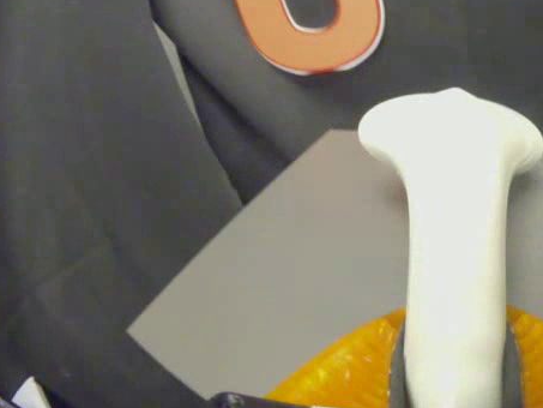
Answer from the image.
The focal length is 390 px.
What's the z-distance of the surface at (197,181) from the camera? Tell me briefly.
Maybe 0.729 m.
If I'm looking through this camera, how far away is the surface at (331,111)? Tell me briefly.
It's about 0.552 m away.
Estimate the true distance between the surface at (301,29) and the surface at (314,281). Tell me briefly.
I'd say 0.412 m.
